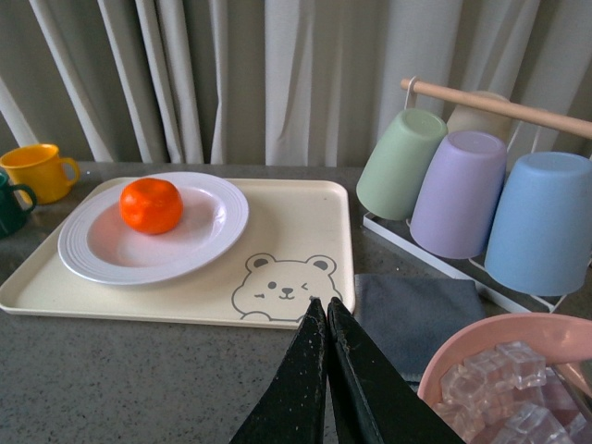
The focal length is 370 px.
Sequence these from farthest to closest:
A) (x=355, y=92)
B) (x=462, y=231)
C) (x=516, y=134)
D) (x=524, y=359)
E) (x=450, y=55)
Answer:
1. (x=355, y=92)
2. (x=450, y=55)
3. (x=516, y=134)
4. (x=462, y=231)
5. (x=524, y=359)

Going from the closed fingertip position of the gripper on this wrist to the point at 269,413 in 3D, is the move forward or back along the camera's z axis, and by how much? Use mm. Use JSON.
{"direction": "back", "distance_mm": 39}

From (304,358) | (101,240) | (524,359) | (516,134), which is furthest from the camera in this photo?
(101,240)

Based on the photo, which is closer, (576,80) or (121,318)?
(121,318)

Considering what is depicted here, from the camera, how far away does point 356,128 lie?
0.600 meters

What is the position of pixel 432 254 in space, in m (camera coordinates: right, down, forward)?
(0.153, 0.032, 0.414)

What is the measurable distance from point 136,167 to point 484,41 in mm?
567

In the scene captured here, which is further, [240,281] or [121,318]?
[240,281]

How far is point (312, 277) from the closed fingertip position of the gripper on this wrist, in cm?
30.7

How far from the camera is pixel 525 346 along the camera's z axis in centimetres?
24.9

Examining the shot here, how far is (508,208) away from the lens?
0.306 m

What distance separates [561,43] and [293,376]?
0.606 meters

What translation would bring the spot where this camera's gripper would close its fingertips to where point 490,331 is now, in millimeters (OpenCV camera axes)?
(122, 48, 144)

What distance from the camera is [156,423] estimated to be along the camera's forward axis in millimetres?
282

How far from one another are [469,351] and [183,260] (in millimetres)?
289

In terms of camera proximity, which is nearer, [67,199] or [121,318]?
[121,318]

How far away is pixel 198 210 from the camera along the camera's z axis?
499 mm

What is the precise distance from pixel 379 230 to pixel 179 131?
0.378 m

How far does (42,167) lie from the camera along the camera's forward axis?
0.523 meters

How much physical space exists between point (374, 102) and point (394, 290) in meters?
0.330

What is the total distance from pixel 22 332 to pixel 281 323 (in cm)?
25.6

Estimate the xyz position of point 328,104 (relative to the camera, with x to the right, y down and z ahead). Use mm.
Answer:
(50, -187, 561)

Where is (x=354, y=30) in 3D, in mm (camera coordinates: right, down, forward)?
(81, -270, 505)

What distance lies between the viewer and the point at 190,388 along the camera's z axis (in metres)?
0.304

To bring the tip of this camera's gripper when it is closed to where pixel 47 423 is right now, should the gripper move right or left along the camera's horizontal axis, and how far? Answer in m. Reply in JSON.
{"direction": "left", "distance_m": 0.203}

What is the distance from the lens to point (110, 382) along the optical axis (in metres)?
0.312

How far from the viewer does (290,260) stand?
43.2 centimetres
